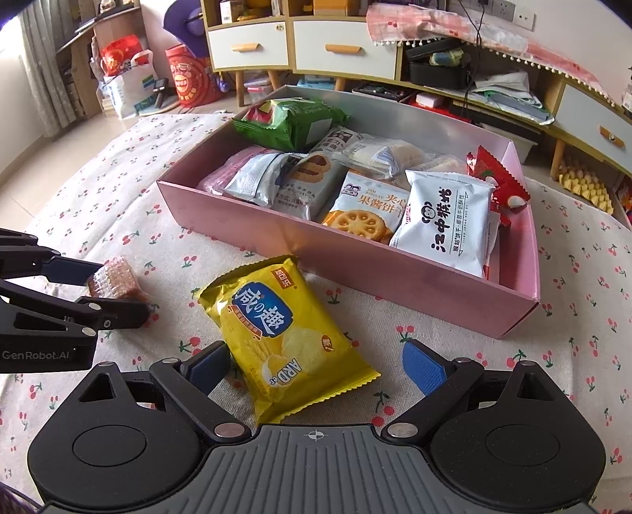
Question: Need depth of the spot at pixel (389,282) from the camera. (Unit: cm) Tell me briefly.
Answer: The spot at pixel (389,282) appears at a camera distance of 15.6 centimetres.

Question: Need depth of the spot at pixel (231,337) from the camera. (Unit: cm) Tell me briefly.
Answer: The spot at pixel (231,337) appears at a camera distance of 13.4 centimetres.

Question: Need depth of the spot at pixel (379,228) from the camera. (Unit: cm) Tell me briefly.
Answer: The spot at pixel (379,228) appears at a camera distance of 16.8 centimetres.

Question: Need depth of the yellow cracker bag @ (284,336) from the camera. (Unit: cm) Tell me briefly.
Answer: The yellow cracker bag @ (284,336) appears at a camera distance of 13.6 centimetres.

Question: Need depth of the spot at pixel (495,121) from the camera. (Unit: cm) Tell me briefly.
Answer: The spot at pixel (495,121) appears at a camera distance of 72.2 centimetres.

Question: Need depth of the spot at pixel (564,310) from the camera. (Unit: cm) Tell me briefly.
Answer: The spot at pixel (564,310) appears at a camera distance of 15.9 centimetres.

